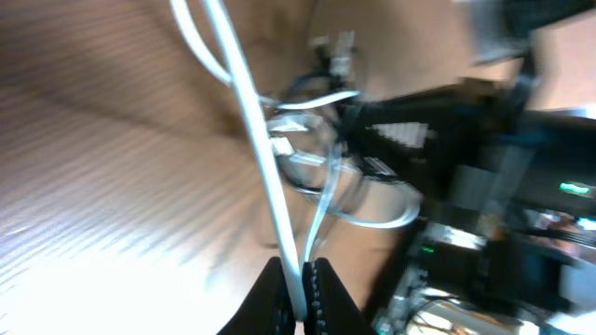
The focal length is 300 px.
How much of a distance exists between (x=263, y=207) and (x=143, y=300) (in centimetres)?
9.9

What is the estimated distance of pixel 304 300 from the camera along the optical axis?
0.078 m

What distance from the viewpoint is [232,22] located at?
0.681 feet

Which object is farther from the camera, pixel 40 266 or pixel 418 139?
pixel 418 139

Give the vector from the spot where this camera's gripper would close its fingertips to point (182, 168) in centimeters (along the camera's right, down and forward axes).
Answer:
(-7.2, -3.3, 9.1)

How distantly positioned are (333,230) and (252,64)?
0.176 metres

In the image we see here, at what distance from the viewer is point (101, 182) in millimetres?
154

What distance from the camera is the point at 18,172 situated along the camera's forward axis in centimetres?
13.1

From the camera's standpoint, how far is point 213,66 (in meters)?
0.199

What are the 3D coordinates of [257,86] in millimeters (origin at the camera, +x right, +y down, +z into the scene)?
(-32, -61, 227)

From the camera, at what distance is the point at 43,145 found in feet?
0.448

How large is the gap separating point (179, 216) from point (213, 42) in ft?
0.375

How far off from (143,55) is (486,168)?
0.640 feet

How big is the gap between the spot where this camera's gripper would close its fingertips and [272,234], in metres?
0.153

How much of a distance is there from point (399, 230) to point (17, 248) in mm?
394

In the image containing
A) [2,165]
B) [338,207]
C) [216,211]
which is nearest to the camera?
[2,165]

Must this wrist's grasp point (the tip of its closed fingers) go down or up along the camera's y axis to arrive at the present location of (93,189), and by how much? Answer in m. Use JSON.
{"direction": "up", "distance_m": 0.023}

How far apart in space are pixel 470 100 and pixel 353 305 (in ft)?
0.483

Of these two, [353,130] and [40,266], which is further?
[353,130]

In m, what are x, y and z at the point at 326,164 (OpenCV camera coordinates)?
(0.025, -0.004, 0.291)

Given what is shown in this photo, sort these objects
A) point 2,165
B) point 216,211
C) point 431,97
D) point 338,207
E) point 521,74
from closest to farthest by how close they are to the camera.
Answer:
point 2,165, point 521,74, point 431,97, point 216,211, point 338,207

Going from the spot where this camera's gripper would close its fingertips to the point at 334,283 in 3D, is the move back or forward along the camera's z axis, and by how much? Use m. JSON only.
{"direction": "back", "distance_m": 0.021}

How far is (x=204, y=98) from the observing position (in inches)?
7.66

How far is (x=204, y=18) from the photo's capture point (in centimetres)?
19.2

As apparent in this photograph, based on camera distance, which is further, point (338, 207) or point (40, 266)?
point (338, 207)

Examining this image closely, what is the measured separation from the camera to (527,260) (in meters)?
0.307

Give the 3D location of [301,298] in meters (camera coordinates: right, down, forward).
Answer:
(0.000, 0.033, 0.078)
